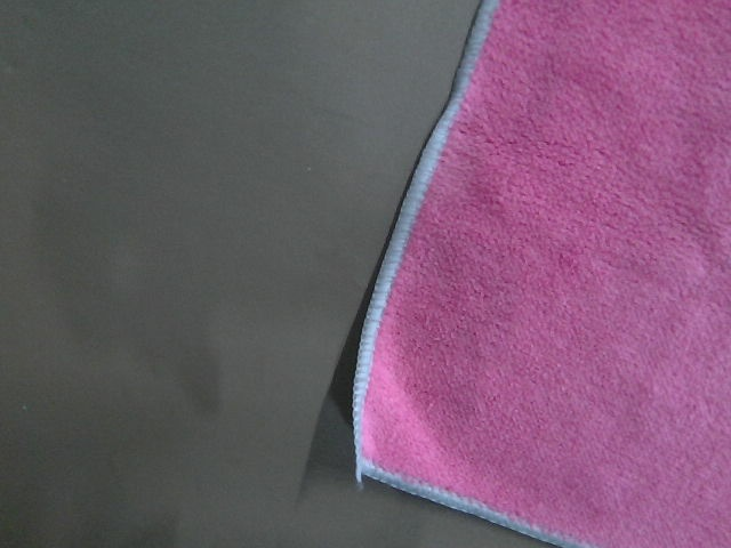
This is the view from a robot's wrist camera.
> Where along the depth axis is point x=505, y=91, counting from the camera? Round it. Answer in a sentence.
I'd say 19 cm.
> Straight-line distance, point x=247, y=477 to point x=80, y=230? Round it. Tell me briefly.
Close to 11 cm.
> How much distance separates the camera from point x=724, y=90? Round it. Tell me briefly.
19 cm or so.
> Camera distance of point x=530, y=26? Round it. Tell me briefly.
19 cm or so.
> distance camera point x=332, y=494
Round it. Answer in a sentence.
That's 21 cm.
